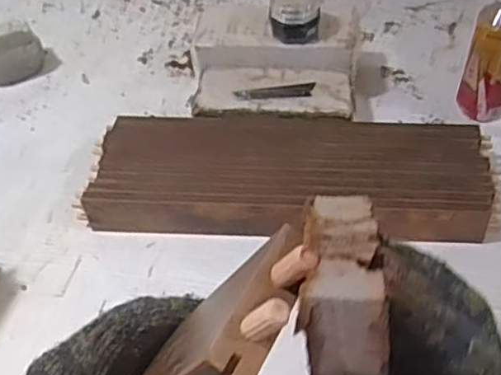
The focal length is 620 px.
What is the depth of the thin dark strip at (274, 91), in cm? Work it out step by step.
Endpoints: (235, 96), (314, 87)
Actual size ≈ 10.4 cm
Size in the image = sqrt((314 - 235)^2 + (96 - 87)^2) = 80 px
Distance from the camera = focal length * actual size / size in the image = 620 * 10.4 / 80 = 80.6 cm
